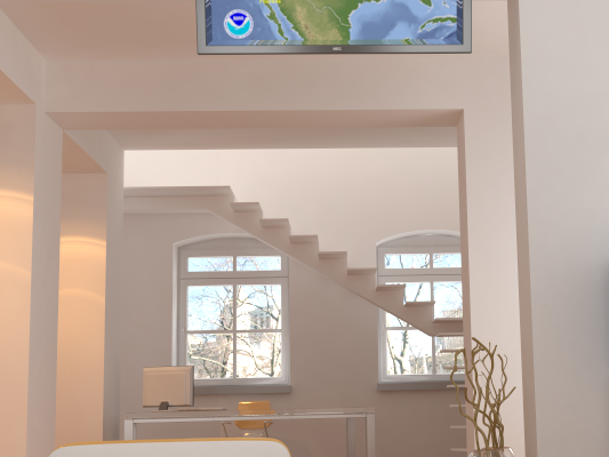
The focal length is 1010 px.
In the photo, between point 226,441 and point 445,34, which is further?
point 445,34

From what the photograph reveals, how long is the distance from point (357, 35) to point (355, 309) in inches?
257

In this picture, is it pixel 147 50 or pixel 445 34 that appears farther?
pixel 147 50

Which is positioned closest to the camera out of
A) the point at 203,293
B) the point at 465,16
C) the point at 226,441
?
the point at 226,441

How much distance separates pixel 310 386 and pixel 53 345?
4014 mm

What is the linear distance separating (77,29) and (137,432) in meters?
5.44

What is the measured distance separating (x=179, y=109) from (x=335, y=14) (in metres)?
2.84

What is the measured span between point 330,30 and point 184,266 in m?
7.05

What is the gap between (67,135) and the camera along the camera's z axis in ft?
27.7

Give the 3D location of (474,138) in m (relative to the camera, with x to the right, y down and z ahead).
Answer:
(1.29, -0.68, 7.63)

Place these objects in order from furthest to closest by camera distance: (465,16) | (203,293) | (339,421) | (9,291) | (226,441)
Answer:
(203,293)
(339,421)
(9,291)
(465,16)
(226,441)

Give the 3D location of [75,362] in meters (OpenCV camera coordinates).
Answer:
(-2.09, 1.24, 9.50)

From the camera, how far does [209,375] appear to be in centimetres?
1343

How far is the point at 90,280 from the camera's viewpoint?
963 cm

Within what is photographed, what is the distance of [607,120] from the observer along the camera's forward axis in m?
5.11

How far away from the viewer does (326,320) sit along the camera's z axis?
11395mm

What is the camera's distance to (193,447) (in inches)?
151

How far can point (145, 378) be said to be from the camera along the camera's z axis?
9606 millimetres

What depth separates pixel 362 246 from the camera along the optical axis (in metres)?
11.5

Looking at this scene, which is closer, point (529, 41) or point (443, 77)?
point (529, 41)

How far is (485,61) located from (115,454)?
4930 millimetres

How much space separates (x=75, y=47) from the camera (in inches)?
298

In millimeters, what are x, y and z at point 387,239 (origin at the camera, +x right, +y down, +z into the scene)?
(965, 126, 11670)
